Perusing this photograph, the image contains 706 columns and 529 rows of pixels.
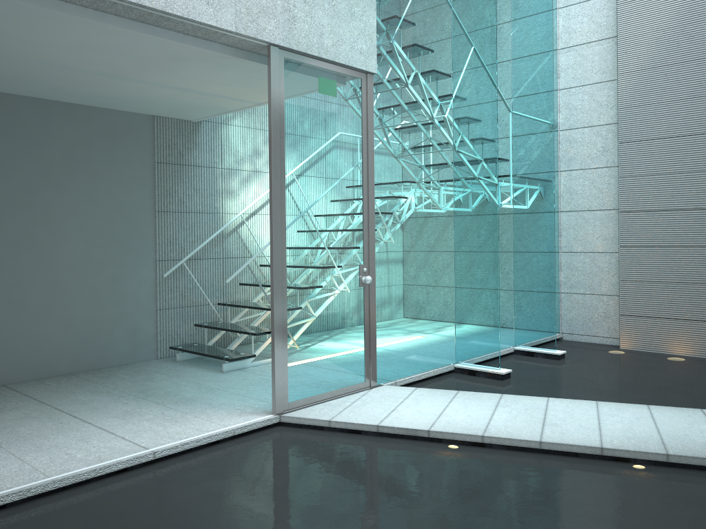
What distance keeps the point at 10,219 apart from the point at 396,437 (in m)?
3.03

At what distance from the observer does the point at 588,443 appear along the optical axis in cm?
286

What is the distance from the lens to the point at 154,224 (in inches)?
197

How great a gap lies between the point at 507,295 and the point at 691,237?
1.59 m

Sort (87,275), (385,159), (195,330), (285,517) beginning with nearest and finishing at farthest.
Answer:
1. (285,517)
2. (385,159)
3. (87,275)
4. (195,330)

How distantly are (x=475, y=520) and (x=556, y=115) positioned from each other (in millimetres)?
4705

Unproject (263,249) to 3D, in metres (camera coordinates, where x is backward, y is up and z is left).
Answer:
(-4.60, -0.05, 0.68)

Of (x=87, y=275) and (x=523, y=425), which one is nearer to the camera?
(x=523, y=425)

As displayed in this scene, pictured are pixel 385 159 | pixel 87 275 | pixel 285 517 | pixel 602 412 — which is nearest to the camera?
pixel 285 517

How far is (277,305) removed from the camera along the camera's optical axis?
11.1ft

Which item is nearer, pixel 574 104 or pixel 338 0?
pixel 338 0

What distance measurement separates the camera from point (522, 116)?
17.4 feet

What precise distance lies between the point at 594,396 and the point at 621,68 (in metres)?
3.11

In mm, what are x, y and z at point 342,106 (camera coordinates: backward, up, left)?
(-3786, 849, 66)

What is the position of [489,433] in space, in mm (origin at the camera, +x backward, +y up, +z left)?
(-3015, -940, -672)

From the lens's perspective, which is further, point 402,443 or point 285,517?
point 402,443

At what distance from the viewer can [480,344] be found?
179 inches

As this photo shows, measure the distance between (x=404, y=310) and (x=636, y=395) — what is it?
158cm

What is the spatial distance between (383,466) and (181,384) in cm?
188

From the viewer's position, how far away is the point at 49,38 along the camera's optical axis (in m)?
3.08

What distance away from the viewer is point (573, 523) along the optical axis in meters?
2.19

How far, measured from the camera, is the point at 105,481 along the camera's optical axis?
8.60 ft

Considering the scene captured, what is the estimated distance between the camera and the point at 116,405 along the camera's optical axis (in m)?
3.62
